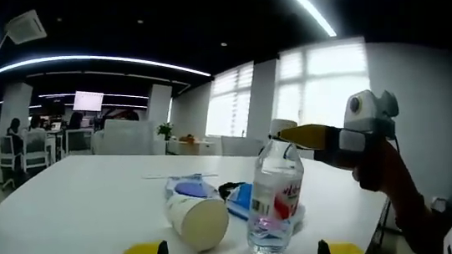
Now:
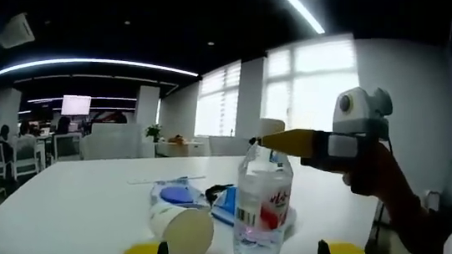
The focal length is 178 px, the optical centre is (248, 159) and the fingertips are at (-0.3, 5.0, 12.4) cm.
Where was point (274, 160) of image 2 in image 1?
[287, 156]
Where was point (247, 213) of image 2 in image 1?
[262, 204]
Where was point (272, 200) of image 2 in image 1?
[285, 191]
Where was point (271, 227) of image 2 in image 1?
[283, 217]
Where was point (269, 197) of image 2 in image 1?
[282, 189]
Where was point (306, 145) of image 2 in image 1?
[319, 139]
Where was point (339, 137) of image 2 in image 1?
[349, 132]
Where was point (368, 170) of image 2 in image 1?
[375, 166]
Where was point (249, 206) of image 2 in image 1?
[264, 197]
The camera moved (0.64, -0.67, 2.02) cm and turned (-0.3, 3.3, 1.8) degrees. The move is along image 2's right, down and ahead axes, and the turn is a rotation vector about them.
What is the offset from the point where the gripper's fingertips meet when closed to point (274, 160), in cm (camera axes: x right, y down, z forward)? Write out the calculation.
Same point in image 1: (287, 156)
Lens distortion: small
With the camera's turn undone = (287, 156) rotated by (0.3, -3.3, -1.8) degrees = (276, 154)
Parallax in y = 154 − 160 = -6 px, too small to triangulate
Depth by eye ≈ 18.2 cm
Right of the camera = (x − centre x) × depth ÷ focal length = (274 − 248) × 18.2 ÷ 178 = 2.7 cm
Down from the camera = (y − centre y) × depth ÷ focal length = (160 − 159) × 18.2 ÷ 178 = 0.1 cm
From the fingertips = (right, down, depth) − fingertips = (2.7, 0.1, 18.2) − (-0.3, 5.0, 12.4) = (3.0, -4.9, 5.8) cm
Between the fingers? no
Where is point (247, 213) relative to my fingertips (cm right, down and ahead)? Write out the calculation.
Same point in image 1: (262, 204)
Lens distortion: too large to triangulate
Depth by eye ≈ 18.1 cm
Right of the camera = (x − centre x) × depth ÷ focal length = (247 − 248) × 18.1 ÷ 178 = -0.1 cm
Down from the camera = (y − centre y) × depth ÷ focal length = (213 − 159) × 18.1 ÷ 178 = 5.5 cm
From the fingertips = (right, down, depth) − fingertips = (-0.1, 5.5, 18.1) − (-0.3, 5.0, 12.4) = (0.2, 0.5, 5.7) cm
Between the fingers? no
